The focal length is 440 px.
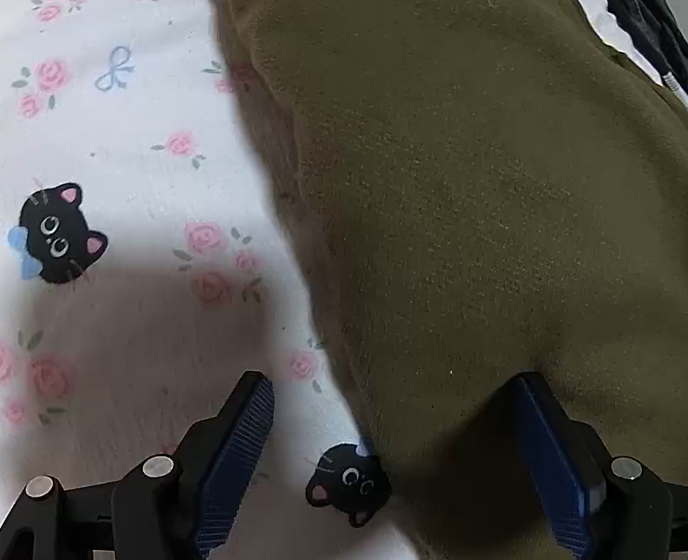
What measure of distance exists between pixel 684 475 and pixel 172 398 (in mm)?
186

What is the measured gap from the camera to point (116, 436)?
10.7 centimetres

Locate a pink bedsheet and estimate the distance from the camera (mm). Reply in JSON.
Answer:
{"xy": [32, 128], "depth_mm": 111}

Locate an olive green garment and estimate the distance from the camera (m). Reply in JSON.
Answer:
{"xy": [470, 188], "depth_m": 0.111}

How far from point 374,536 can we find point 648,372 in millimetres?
108

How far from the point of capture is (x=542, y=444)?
8.5 cm

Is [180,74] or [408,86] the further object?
[180,74]

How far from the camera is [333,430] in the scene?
0.13 meters

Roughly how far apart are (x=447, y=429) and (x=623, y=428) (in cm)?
6.3

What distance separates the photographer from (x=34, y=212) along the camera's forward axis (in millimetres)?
109

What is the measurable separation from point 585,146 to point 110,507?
0.529 feet

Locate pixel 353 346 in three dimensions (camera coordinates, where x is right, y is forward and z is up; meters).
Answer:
(0.002, 0.119, -0.018)

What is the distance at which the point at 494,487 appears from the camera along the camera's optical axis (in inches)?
4.28

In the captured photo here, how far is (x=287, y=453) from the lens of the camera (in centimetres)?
12.6

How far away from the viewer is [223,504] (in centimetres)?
7.6

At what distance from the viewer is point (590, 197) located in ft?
0.39

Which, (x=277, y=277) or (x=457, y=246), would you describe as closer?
(x=457, y=246)

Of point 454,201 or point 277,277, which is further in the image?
point 277,277

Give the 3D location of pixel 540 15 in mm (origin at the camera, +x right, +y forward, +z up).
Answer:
(68, 124, 95)
